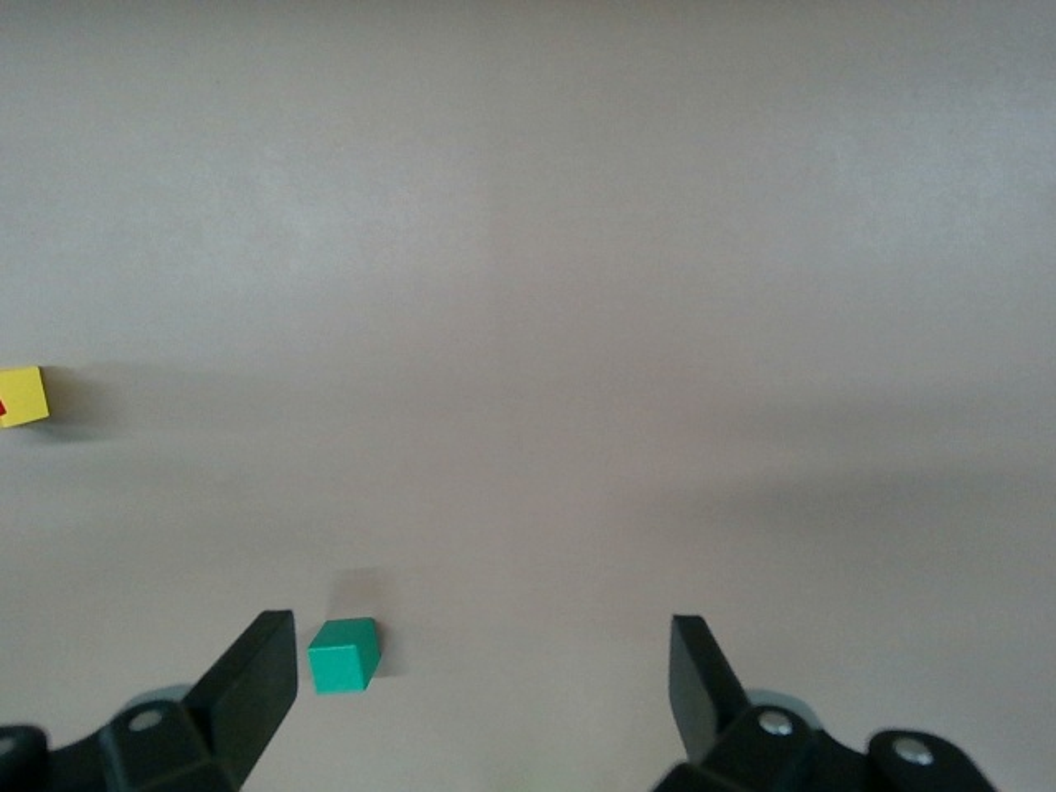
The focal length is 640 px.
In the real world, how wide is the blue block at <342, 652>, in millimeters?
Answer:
64mm.
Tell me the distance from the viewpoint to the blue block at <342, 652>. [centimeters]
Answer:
58.1cm.
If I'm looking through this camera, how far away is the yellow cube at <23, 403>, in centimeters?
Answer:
57.9cm.
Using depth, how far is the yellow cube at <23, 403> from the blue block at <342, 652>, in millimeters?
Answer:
370mm.
